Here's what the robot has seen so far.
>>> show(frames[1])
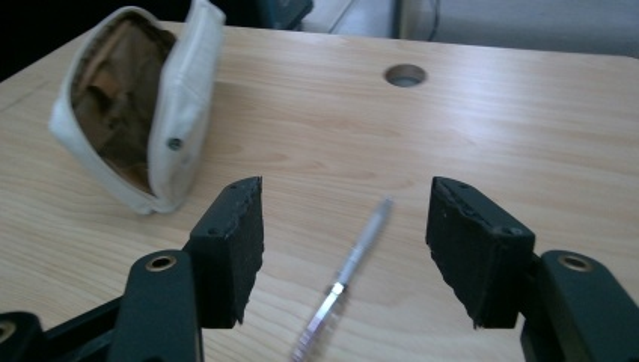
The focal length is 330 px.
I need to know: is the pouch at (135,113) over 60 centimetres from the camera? nope
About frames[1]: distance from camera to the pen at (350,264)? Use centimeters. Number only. 23.5
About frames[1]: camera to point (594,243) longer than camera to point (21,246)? nope
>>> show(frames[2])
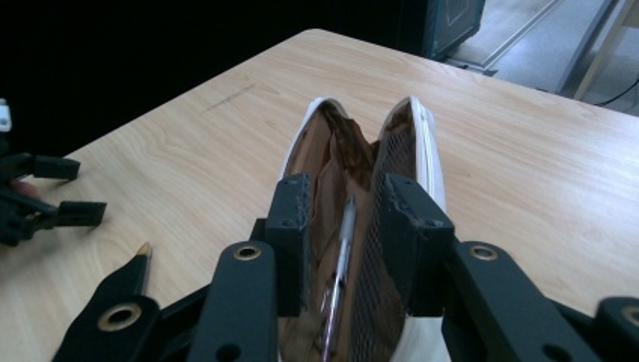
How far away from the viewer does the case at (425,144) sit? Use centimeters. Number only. 19.9
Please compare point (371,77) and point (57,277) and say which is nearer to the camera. point (57,277)
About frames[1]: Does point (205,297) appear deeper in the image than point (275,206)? nope
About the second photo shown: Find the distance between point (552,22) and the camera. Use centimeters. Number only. 189.9
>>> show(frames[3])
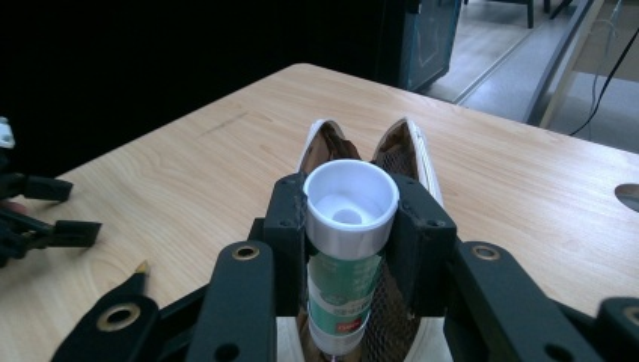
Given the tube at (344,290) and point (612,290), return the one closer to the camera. tube at (344,290)
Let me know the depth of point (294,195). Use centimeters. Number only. 8.9
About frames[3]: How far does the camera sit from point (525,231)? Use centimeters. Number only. 30.2
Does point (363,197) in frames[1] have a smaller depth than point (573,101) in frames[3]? yep
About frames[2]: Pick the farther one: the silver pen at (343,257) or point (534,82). point (534,82)
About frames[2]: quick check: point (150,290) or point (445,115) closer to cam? point (150,290)
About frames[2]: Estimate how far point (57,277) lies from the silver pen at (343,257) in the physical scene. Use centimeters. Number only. 25.6
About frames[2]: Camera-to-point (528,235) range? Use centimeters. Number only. 26.8
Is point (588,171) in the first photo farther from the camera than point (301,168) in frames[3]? yep
